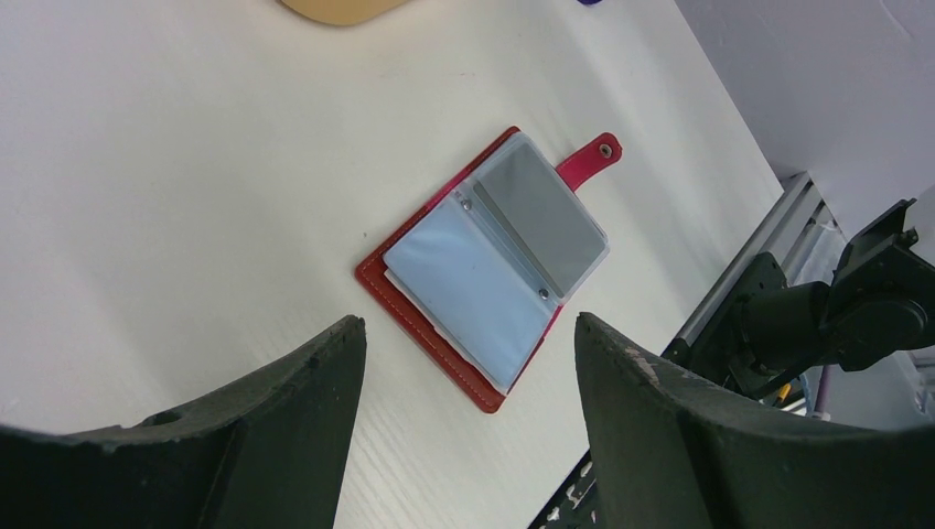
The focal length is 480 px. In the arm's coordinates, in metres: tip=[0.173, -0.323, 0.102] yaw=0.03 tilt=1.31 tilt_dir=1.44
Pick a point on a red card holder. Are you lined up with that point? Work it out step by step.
Red card holder: at (599, 154)
Spot straight below the gripper: (368, 369)
Gap right in the image ≈ 0.138 m
Gap up in the image ≈ 0.149 m
Image right, in the arm's axes = (cos(yaw), sin(yaw)) = (cos(0.03), sin(0.03)) = (1.000, 0.030)
Image up, in the arm's axes = (-sin(yaw), cos(yaw)) = (-0.030, 1.000)
Move = gap right × image right + gap up × image up = 0.138 × (1.000, 0.030) + 0.149 × (-0.030, 1.000) = (0.134, 0.153) m
Target = tip + move = (0.173, -0.323) + (0.134, 0.153) = (0.307, -0.170) m
Distance to move = √(0.134² + 0.153²) = 0.203 m
Lined up (within 0.02 m)? 0.203 ≥ 0.02, so no
